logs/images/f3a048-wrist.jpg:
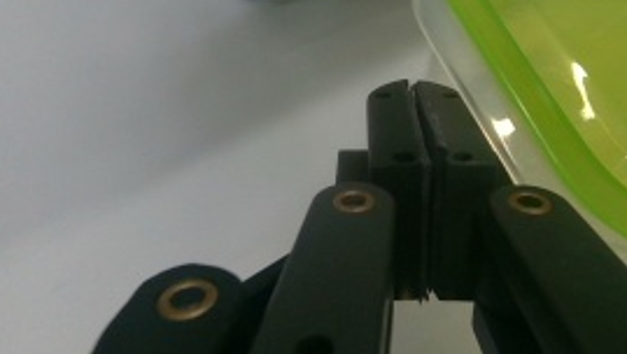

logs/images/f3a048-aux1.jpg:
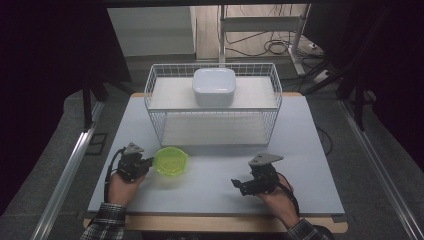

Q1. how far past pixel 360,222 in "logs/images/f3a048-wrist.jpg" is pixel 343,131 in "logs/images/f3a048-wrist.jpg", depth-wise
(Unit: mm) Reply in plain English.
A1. The difference in camera distance, pixel 343,131 in "logs/images/f3a048-wrist.jpg" minus pixel 360,222 in "logs/images/f3a048-wrist.jpg", is 79 mm.

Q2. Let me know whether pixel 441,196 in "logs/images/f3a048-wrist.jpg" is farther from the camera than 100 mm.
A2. no

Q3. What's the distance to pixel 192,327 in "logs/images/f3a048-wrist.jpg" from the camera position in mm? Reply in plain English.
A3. Along the camera's viewing axis, pixel 192,327 in "logs/images/f3a048-wrist.jpg" is 60 mm out.

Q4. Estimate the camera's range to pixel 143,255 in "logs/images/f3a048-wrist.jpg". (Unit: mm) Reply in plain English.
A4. The distance from the camera to pixel 143,255 in "logs/images/f3a048-wrist.jpg" is 140 mm.

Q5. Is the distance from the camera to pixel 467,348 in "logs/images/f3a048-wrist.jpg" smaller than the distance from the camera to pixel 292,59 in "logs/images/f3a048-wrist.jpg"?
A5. yes

